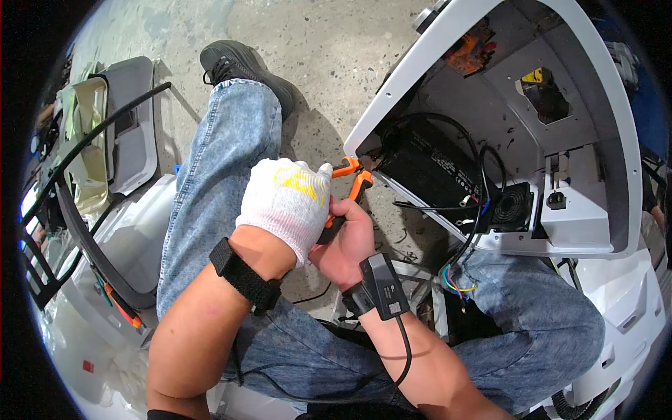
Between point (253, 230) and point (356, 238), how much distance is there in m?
0.129

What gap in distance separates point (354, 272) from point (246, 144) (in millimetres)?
238

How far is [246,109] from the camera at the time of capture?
28.8cm

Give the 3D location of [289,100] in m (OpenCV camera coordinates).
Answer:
(-0.124, -0.242, 0.375)

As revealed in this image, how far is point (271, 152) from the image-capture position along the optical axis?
337 mm

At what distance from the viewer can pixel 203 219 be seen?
22.9cm

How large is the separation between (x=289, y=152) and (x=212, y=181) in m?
0.265

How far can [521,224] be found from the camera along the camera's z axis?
320 mm

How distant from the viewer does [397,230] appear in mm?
571

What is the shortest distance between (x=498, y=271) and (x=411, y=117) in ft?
1.053

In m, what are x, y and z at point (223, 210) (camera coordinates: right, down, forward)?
(-0.166, -0.013, 0.245)

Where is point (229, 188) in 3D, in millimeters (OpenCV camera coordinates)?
(-168, -45, 262)

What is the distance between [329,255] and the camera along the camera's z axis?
257 mm

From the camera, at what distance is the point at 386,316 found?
20.4 centimetres

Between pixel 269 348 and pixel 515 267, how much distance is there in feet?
1.389

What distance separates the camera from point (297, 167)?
19.6cm

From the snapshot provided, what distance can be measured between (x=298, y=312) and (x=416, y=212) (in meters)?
0.369

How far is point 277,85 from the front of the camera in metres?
0.356
